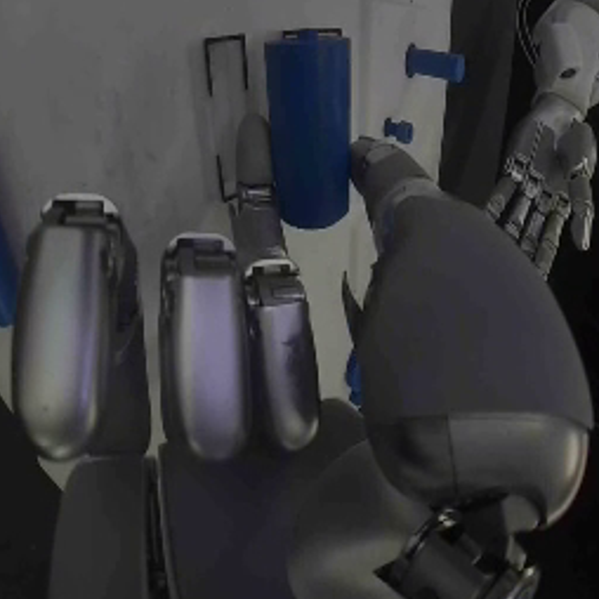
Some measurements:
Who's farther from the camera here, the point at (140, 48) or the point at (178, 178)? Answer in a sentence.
Of the two, the point at (140, 48) and the point at (178, 178), the farther is the point at (178, 178).
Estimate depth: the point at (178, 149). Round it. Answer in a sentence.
Seen from the camera, the point at (178, 149) lies at a depth of 5 in.
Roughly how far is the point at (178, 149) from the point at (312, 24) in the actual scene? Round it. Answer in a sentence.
The estimated distance from the point at (312, 24) to the point at (178, 149) is 4 in.
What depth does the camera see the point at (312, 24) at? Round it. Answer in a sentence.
The point at (312, 24) appears at a camera distance of 6 in.
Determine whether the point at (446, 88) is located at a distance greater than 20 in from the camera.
no
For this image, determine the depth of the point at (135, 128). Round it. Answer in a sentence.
From the viewpoint of this photo, the point at (135, 128) is 4 in away.
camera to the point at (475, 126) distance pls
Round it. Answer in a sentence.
The camera is separated from the point at (475, 126) by 15 in.
